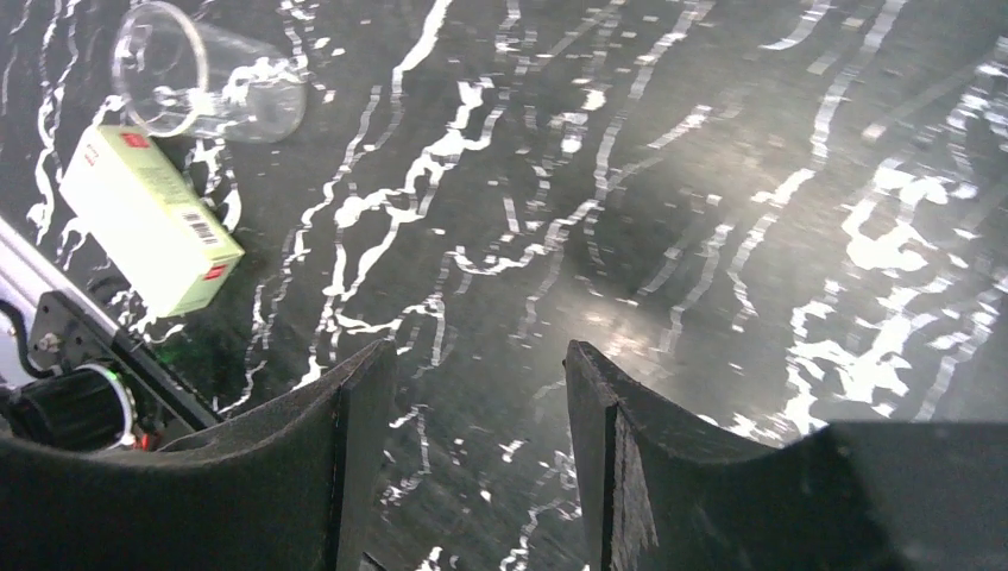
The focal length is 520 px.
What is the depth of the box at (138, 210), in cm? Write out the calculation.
Actual size ≈ 12.0 cm
Opposite edges: (80, 140), (211, 299)
Size in the image = √((211 - 80)² + (299 - 140)²) = 206 px
Distance from the camera = focal length · actual size / size in the image = 520 · 12.0 / 206 = 30.3 cm
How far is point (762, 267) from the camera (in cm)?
22.4
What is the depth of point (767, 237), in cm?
22.2
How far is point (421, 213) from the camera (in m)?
0.277
